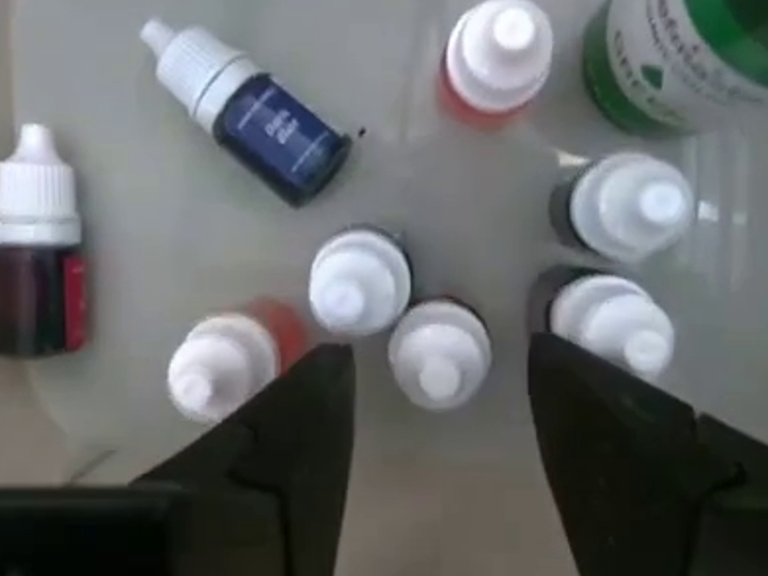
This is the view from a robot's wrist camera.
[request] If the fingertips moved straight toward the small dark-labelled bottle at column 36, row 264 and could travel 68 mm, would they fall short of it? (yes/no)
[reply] Yes.
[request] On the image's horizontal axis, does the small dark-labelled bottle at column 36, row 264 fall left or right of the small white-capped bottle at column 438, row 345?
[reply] Left.
